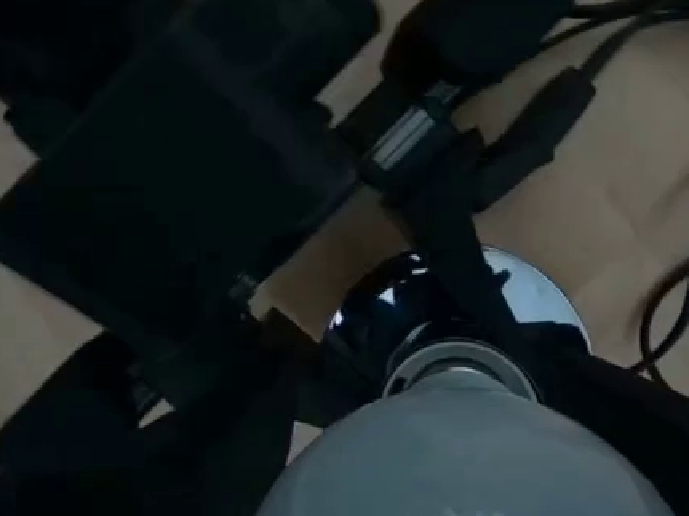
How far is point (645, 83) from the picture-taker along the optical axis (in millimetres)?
195

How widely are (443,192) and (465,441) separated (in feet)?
0.32

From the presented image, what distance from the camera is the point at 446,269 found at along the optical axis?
0.16m

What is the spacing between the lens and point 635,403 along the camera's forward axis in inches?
2.90

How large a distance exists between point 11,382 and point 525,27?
24.7 cm

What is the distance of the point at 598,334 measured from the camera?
205 millimetres

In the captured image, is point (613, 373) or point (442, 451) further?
point (613, 373)

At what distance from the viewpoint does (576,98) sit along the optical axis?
165 mm

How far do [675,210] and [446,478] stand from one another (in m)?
0.19

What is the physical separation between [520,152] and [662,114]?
8.1 cm

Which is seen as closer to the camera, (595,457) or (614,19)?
(595,457)

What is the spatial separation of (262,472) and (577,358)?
59 millimetres

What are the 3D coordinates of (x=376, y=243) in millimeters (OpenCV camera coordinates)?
(13, -6, 211)

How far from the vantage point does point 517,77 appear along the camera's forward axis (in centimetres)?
20.0

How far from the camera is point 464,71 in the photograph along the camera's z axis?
124 millimetres

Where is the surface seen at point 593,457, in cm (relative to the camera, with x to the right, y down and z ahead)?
(3.1, 2.5, 6.3)

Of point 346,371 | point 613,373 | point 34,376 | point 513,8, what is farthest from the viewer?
point 34,376

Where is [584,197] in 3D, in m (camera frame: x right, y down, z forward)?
(0.096, -0.024, 0.201)

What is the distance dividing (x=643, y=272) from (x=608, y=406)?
14.4 cm

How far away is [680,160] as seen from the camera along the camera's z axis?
0.20m

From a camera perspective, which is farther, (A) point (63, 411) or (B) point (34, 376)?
(B) point (34, 376)

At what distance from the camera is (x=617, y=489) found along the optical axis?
6.0 centimetres

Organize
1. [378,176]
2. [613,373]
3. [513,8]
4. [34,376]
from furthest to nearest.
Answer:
[34,376], [378,176], [513,8], [613,373]
